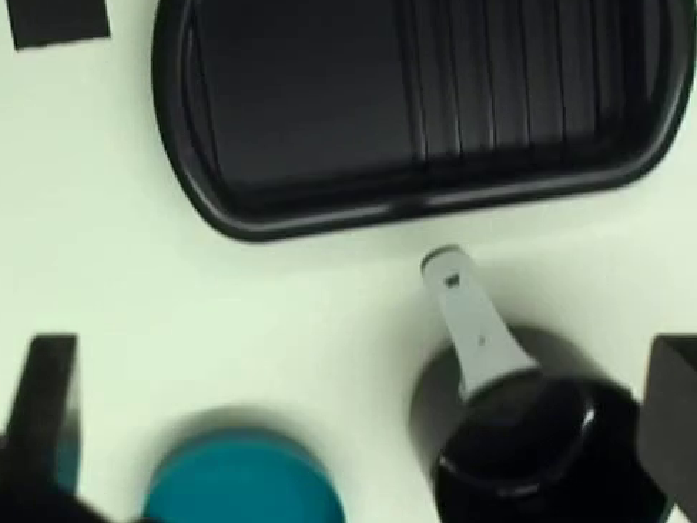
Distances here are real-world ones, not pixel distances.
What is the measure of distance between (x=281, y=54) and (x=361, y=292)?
0.138m

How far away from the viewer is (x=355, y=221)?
1.760ft

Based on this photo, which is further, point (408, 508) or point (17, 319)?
point (408, 508)

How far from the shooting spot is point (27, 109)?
20.49 inches

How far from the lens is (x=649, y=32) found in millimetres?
539

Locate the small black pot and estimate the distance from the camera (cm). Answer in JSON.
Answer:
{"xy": [549, 482], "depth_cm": 60.9}

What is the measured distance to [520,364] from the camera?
50.5cm

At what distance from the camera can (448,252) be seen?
510 millimetres

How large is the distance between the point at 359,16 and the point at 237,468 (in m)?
0.258

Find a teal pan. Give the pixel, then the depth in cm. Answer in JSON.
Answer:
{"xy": [254, 515], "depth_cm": 60.4}

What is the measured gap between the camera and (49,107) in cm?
52.2

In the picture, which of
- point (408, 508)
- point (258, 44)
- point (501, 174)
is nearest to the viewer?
point (258, 44)

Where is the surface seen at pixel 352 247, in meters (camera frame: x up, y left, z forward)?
(0.008, -0.001, 0.567)

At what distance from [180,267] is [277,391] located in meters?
0.090

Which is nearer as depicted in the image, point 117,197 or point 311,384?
point 117,197

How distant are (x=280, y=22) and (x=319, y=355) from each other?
184 mm

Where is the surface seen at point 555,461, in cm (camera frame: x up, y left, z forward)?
(-11.0, -11.0, 61.1)

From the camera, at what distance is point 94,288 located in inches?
21.78

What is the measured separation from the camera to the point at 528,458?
0.609 metres
